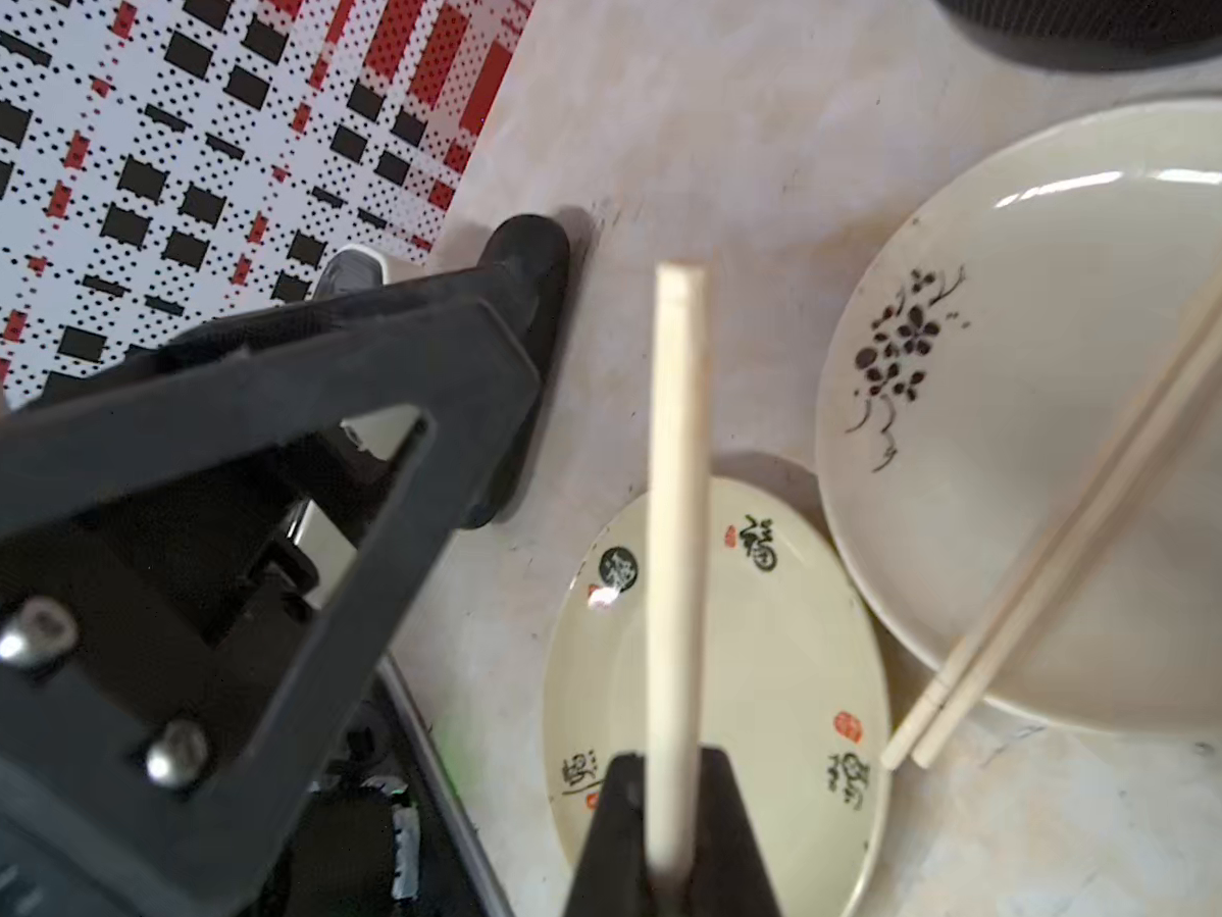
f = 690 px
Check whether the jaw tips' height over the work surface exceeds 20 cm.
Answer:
No.
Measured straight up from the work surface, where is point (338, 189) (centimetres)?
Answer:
5.8
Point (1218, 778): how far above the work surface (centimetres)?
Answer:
0.0
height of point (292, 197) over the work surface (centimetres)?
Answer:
8.4
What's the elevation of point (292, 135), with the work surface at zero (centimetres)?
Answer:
9.8
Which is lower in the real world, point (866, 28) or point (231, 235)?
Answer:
point (866, 28)
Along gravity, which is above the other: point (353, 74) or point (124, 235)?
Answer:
point (124, 235)
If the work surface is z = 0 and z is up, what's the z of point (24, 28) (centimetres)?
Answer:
23.7
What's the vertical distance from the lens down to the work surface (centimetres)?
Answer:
21.0
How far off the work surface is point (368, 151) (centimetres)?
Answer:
4.9
